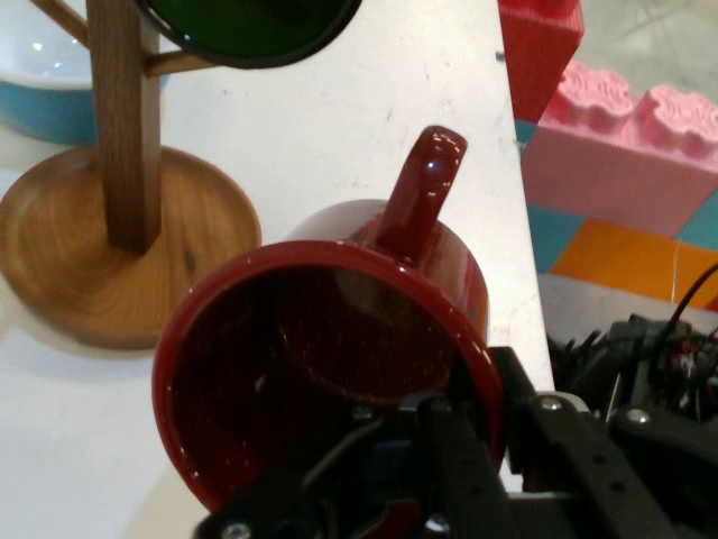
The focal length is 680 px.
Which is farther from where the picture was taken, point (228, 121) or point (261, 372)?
point (228, 121)

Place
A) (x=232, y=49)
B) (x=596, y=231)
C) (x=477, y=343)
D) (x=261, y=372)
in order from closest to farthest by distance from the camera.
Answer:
(x=477, y=343)
(x=261, y=372)
(x=232, y=49)
(x=596, y=231)

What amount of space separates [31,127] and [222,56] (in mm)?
249

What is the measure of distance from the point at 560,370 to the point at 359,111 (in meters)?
0.503

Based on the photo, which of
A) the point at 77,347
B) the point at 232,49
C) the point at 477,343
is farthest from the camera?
the point at 77,347

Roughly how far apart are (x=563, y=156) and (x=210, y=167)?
0.738m

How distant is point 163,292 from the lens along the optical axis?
0.387 meters

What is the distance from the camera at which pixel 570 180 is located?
1.086 meters

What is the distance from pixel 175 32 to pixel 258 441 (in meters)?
0.145

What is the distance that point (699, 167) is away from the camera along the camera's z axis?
1052mm

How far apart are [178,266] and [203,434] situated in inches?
8.97

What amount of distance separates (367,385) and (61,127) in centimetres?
30.2

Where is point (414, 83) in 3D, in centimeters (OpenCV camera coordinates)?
(4.8, -16.1, 58.7)

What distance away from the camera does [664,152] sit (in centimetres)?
104.8

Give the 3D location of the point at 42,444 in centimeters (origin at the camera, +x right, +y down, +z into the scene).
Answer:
(-15.2, 8.4, 32.8)

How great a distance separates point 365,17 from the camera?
25.09 inches

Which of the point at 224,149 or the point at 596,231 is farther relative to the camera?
the point at 596,231

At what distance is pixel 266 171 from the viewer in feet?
1.575

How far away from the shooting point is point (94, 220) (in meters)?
0.400

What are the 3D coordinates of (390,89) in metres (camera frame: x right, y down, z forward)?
(0.027, -0.152, 0.574)

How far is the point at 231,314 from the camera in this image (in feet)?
0.647

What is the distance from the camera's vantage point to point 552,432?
126 mm

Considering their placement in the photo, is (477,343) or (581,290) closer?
(477,343)
